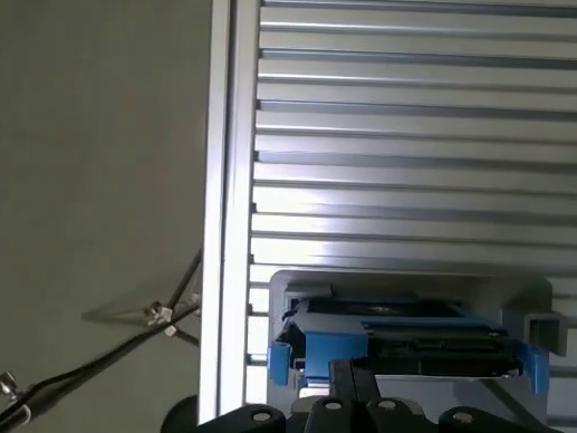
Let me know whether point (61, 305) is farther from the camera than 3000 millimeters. No.
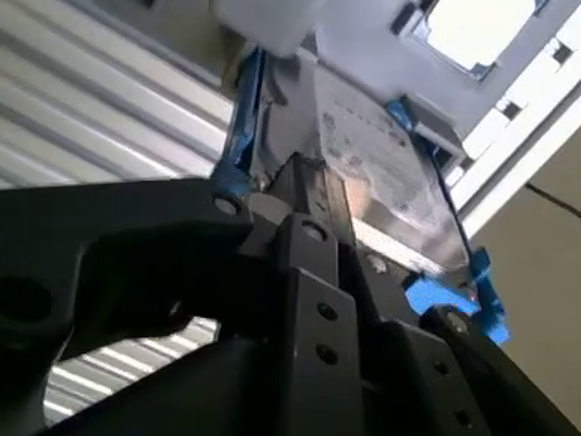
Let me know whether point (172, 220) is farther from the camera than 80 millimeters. Yes.
